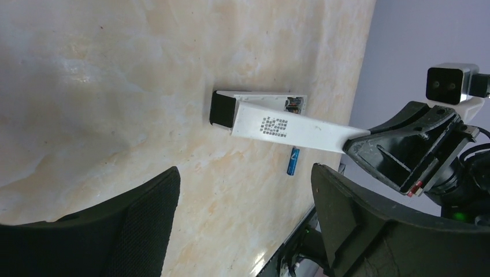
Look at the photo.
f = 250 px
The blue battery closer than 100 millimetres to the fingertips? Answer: no
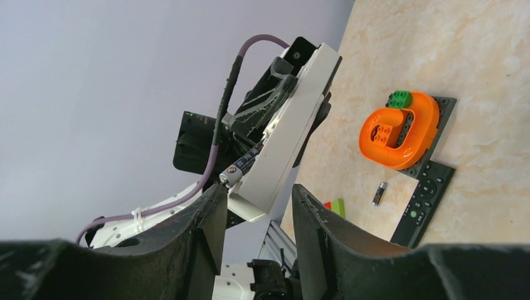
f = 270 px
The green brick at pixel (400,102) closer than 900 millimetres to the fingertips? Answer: yes
